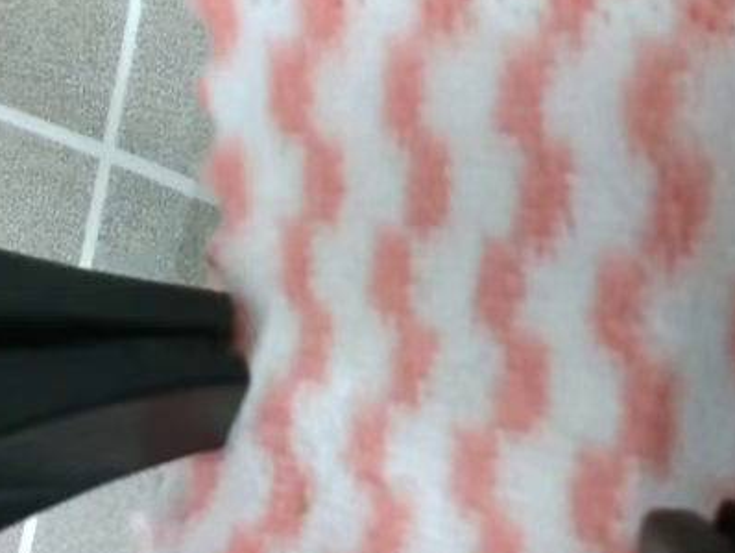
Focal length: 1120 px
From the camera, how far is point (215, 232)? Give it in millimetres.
about 164 mm
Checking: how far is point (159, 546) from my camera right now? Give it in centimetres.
about 17.0 cm
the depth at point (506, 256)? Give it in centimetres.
about 13.7 cm
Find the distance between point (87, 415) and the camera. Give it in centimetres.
about 12.2 cm
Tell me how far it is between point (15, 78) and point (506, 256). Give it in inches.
about 3.8 in
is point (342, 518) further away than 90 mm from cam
yes
